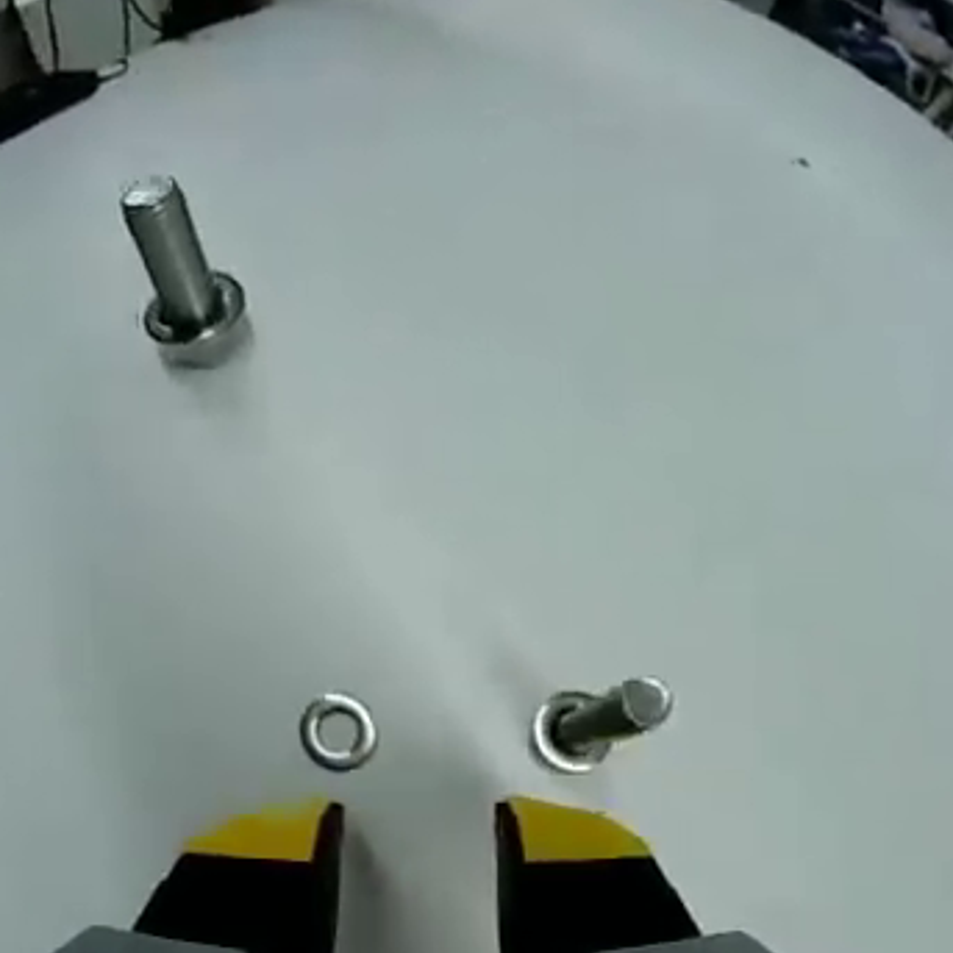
The small metal washer at (334, 701) has a width of 2 cm.
The estimated depth of the small metal washer at (334, 701) from the camera is 15 cm.
